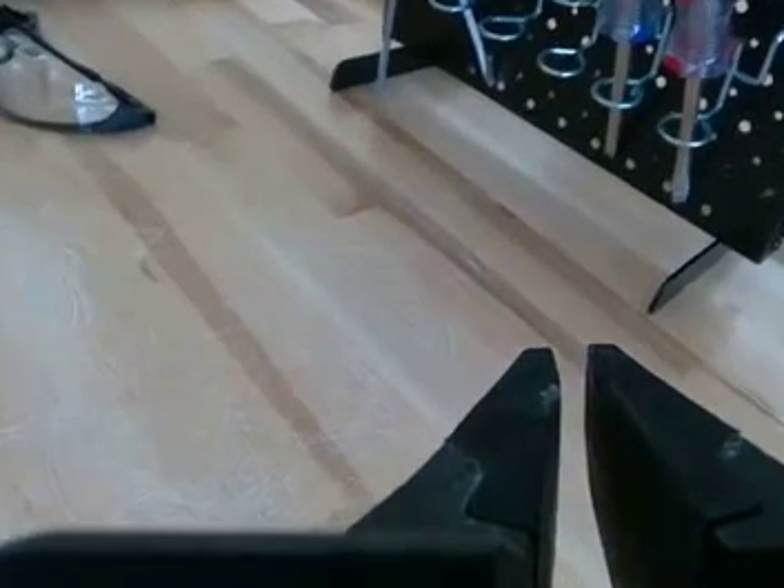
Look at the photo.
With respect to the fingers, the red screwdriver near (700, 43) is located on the right.
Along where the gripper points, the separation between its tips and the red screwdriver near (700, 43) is 0.206 m.
